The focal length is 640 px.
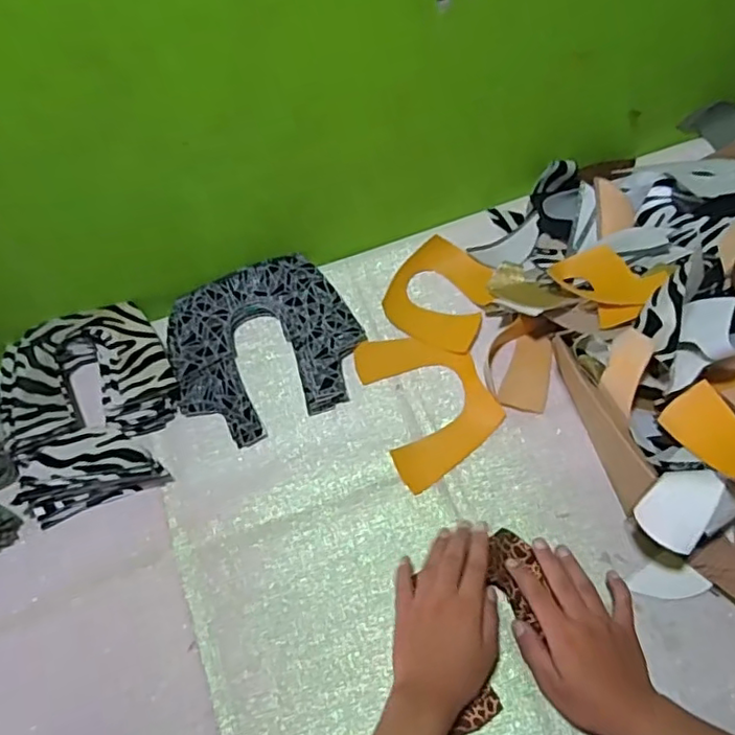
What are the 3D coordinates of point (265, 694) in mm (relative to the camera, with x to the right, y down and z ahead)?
(-86, 282, 541)

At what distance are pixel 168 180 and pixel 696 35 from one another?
56.2 cm

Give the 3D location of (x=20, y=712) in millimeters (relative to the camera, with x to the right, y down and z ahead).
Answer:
(-301, 304, 574)

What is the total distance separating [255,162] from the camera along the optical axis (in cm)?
64.4

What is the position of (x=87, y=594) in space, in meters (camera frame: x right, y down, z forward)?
(-0.260, 0.215, 0.616)

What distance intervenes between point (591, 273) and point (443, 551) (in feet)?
1.044

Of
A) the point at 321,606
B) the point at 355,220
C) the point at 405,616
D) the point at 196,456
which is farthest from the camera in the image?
the point at 355,220

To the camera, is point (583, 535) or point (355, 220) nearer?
point (583, 535)

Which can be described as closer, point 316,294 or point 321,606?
point 321,606

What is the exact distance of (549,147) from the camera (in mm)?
730

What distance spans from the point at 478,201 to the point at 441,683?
0.532 meters

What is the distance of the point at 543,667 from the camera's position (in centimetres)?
48.3

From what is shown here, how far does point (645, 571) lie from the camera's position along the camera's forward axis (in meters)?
0.543

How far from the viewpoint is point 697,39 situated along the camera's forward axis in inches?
26.09

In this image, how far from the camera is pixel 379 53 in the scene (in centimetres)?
56.5

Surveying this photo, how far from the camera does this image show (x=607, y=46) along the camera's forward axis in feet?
2.061

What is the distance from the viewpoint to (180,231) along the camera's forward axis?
687 millimetres

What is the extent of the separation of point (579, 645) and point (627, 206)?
453 millimetres

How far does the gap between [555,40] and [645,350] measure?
1.033 ft

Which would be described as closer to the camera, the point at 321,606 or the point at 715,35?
the point at 321,606

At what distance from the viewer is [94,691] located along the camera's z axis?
1.881 feet

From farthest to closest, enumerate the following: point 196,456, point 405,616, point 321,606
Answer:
point 196,456, point 321,606, point 405,616

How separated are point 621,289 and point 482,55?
0.836ft
